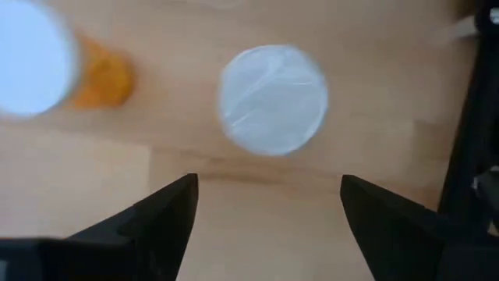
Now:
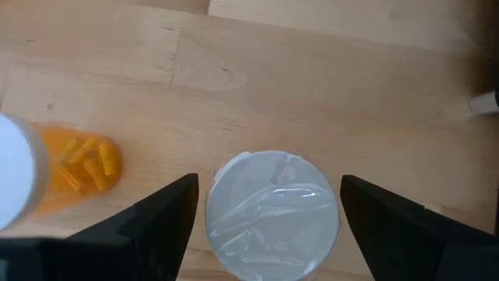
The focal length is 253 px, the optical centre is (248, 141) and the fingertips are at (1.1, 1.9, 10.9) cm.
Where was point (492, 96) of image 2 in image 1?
[471, 19]
